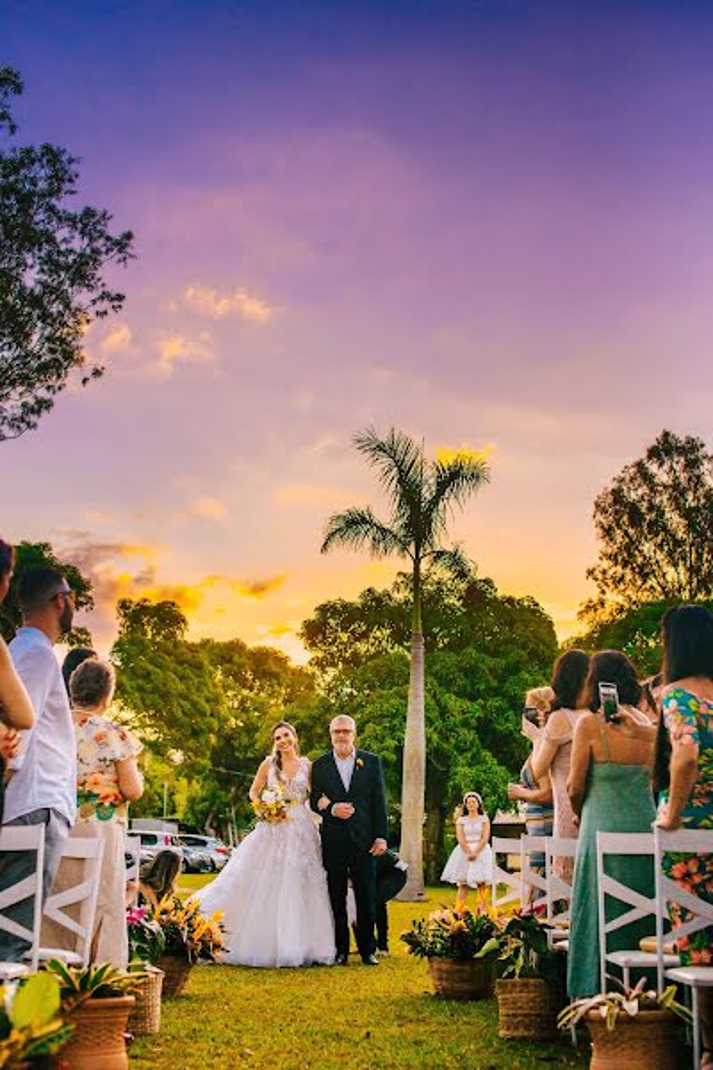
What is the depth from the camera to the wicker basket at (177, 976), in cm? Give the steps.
Opposite edges: (175, 955), (175, 996)
Physical span across the view ≈ 31.6 cm
Span in pixels = 996 − 955 = 41 px
Focal length ≈ 1300 px
Depth = focal length × physical span ÷ span in pixels = 1300 × 31.6 ÷ 41 = 1002.0 cm
